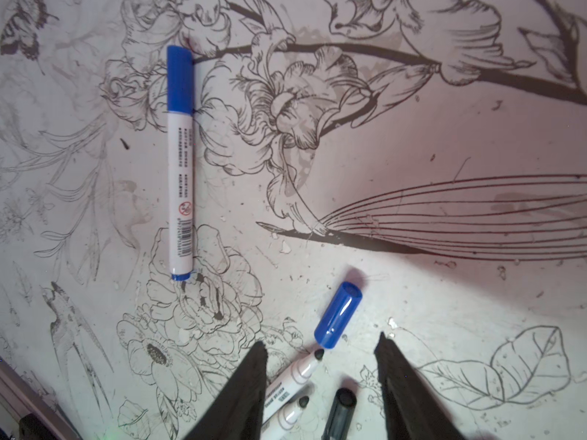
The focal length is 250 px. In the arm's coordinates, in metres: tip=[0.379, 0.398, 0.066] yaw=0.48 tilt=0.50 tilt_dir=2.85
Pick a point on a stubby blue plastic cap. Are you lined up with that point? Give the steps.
Stubby blue plastic cap: at (338, 320)
Spot straight below the gripper: (346, 307)
Gap right in the image ~ -0.004 m
Gap up in the image ~ -0.008 m
Image right, in the arm's axes = (cos(yaw), sin(yaw)) = (cos(0.48), sin(0.48)) = (0.887, 0.462)
Image up, in the arm's axes = (-sin(yaw), cos(yaw)) = (-0.462, 0.887)
Move = gap right * image right + gap up * image up = -0.004 * (0.887, 0.462) + (-0.008) * (-0.462, 0.887) = (0.000, -0.009) m
Target = tip + move = (0.379, 0.398) + (0.000, -0.009) = (0.379, 0.389) m
Length of the move = sqrt(0.000**2 + (-0.009)**2) = 0.009 m
Lined up (within 0.02 m)? 0.009 < 0.02, so yes
